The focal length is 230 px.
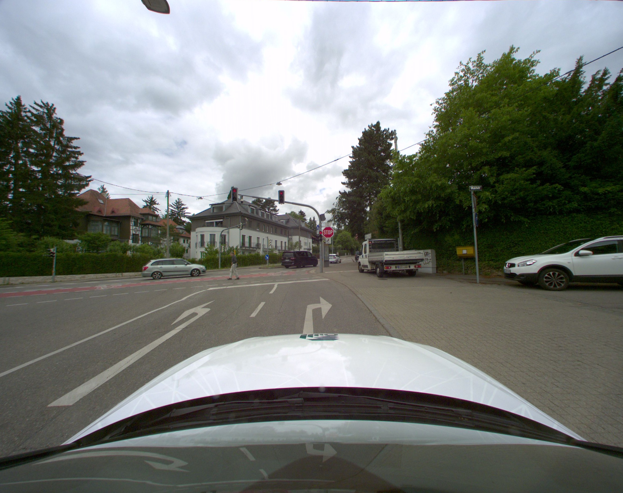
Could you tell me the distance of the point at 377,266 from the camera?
1279cm

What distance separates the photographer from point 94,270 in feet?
82.2

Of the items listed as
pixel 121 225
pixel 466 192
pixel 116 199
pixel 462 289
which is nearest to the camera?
pixel 462 289

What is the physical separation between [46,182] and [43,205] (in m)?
3.08

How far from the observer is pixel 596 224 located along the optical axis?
8866 mm

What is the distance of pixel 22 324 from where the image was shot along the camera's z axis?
562 cm

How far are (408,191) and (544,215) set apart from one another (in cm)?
560

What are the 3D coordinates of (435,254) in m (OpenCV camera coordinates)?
(7.14, 0.55, 13.97)

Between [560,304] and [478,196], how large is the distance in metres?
6.77

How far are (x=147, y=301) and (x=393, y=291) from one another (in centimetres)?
827

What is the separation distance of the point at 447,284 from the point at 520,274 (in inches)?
86.6

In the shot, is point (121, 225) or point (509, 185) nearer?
point (509, 185)

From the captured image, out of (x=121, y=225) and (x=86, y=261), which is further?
(x=121, y=225)

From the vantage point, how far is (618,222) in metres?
8.55

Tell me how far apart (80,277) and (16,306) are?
2117 cm

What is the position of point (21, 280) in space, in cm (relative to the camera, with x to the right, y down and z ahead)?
(-2776, 329, 2195)

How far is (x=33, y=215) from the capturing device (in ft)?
97.6

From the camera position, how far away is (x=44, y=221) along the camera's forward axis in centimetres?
3076

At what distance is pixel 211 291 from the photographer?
9.44 metres

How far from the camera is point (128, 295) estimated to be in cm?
935

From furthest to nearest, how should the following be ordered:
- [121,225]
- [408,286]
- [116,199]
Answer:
[116,199], [121,225], [408,286]

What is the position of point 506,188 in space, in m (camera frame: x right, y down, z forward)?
(7.78, -2.27, 9.51)

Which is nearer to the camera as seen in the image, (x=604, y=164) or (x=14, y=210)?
(x=604, y=164)
